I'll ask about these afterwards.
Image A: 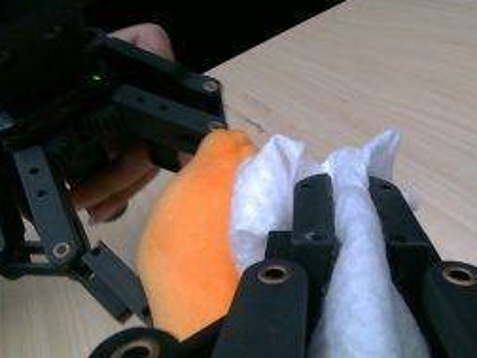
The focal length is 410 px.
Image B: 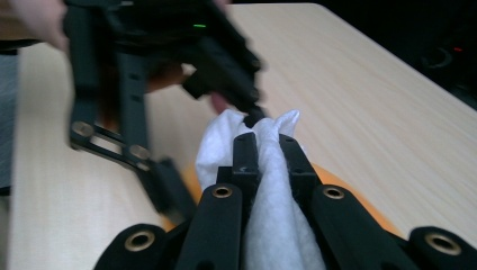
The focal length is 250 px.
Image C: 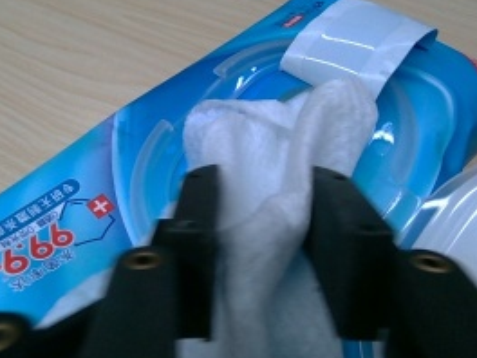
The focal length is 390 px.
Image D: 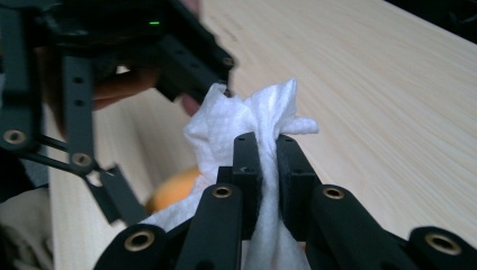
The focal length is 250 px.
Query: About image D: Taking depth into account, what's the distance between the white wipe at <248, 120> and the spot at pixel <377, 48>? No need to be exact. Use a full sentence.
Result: The distance from the white wipe at <248, 120> to the spot at pixel <377, 48> is 36 cm.
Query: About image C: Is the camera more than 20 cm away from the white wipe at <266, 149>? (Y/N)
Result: N
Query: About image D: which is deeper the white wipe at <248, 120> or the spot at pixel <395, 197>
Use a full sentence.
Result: As for the white wipe at <248, 120> and the spot at pixel <395, 197>, the farther away is the spot at pixel <395, 197>.
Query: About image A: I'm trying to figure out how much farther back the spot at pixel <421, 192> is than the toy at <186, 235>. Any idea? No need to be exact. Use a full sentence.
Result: The spot at pixel <421, 192> sits deeper in the scene than the toy at <186, 235>, by 16 cm.
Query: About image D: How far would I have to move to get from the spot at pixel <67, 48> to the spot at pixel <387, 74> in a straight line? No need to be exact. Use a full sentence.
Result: A straight line from the spot at pixel <67, 48> to the spot at pixel <387, 74> would be 36 cm long.
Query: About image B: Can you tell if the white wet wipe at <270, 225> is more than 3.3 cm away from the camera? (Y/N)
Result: Y
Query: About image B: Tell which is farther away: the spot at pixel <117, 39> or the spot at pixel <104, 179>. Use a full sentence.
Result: Checking the spot at pixel <117, 39> against the spot at pixel <104, 179>, the farther from the camera turns out to be the spot at pixel <104, 179>.
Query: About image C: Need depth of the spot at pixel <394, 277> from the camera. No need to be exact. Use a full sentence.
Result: Measured from the camera, the spot at pixel <394, 277> is 7 cm away.
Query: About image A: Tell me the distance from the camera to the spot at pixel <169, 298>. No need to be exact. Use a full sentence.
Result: The z-distance from the camera to the spot at pixel <169, 298> is 10 cm.
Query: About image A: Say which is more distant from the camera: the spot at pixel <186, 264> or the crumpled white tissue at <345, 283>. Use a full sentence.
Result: Seen from the camera, of the spot at pixel <186, 264> and the crumpled white tissue at <345, 283> the further one is the spot at pixel <186, 264>.
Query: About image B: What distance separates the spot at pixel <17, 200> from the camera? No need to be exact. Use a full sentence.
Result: Judging by eye, the spot at pixel <17, 200> is 19 cm from the camera.
